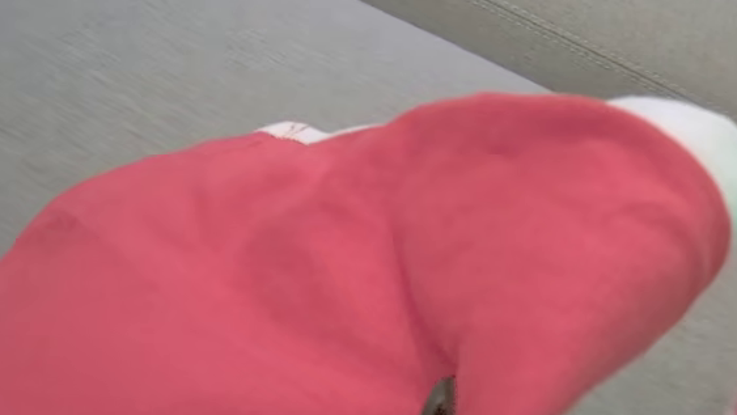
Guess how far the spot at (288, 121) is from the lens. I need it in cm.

Depth: 26.1 cm.

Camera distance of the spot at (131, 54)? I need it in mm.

I'd estimate 281 mm.

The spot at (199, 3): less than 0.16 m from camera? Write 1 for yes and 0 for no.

0

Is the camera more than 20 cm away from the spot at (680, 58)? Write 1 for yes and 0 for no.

1

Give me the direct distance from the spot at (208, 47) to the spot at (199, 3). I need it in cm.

I'd say 3.8 cm.

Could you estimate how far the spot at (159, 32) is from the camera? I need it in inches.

The spot at (159, 32) sits about 11.7 in away.

